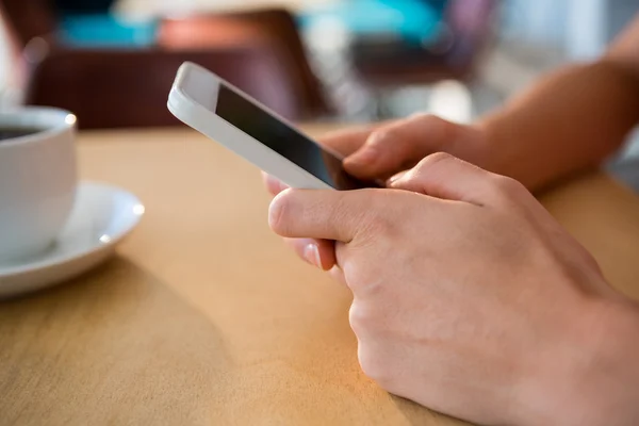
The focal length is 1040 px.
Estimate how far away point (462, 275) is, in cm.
37.1
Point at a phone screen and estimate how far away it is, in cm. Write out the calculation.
Location: (283, 140)
Edges: (217, 97), (371, 186)
Size in the image = √((371 − 217)² + (186 − 97)²) = 178 px
Actual size ≈ 7.5 cm
Depth = focal length × actual size ÷ size in the image = 1040 × 7.5 ÷ 178 = 43.8 cm
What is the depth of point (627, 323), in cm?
36.3
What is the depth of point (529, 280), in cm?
36.8
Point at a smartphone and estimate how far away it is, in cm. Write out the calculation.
Location: (255, 132)
Edges: (174, 83), (378, 185)
Size in the image = √((378 − 174)² + (185 − 83)²) = 228 px
Actual size ≈ 9.2 cm
Depth = focal length × actual size ÷ size in the image = 1040 × 9.2 ÷ 228 = 42.0 cm
